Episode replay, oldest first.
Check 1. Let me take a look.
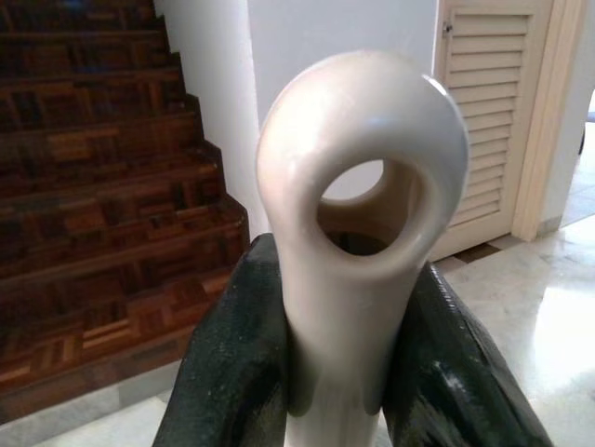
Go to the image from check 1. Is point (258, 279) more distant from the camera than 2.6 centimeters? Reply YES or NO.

YES

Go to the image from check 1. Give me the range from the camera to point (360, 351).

6.2 centimeters

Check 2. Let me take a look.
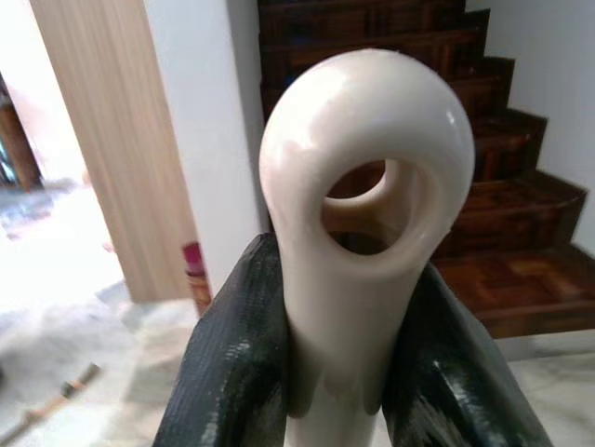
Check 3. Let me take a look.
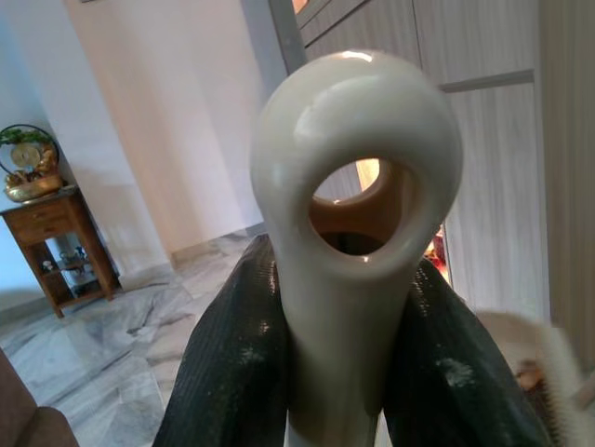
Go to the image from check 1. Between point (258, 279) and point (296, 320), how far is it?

0.9 centimeters

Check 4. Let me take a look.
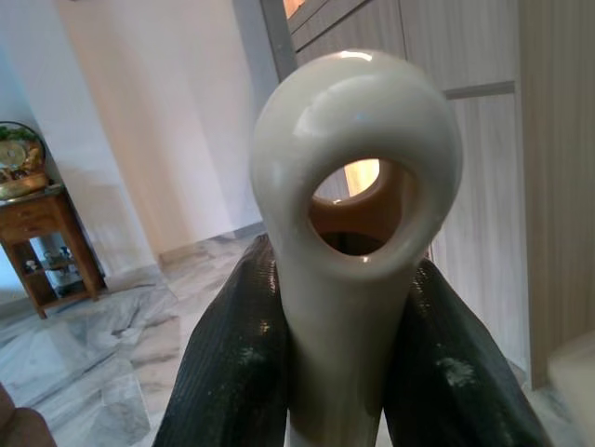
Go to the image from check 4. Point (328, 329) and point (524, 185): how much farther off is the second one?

72.1 centimeters

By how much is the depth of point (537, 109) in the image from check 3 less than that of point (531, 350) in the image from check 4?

17.0 centimeters

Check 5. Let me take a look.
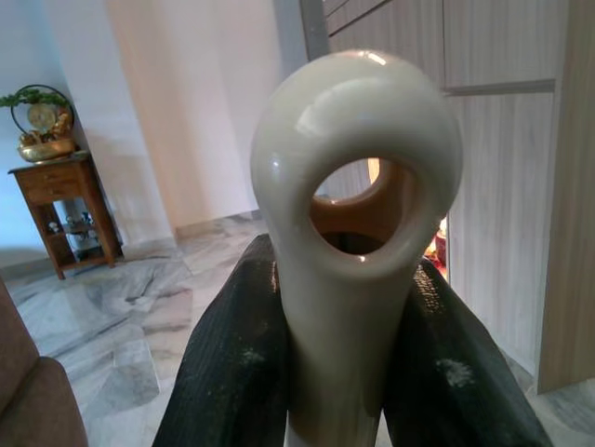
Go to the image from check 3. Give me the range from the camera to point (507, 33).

72.7 centimeters

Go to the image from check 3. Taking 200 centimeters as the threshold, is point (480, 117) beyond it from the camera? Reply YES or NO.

NO

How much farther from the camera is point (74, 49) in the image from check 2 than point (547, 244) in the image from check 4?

16.9 centimeters

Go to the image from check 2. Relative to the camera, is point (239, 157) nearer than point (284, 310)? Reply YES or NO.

NO

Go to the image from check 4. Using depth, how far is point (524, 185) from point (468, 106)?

21.8 centimeters

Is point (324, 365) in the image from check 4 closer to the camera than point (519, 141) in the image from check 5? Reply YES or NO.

YES

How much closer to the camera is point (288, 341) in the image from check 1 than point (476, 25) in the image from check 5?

79.7 centimeters

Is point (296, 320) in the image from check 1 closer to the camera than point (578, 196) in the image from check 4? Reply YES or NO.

YES

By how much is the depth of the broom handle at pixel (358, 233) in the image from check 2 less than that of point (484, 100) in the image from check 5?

82.4 centimeters

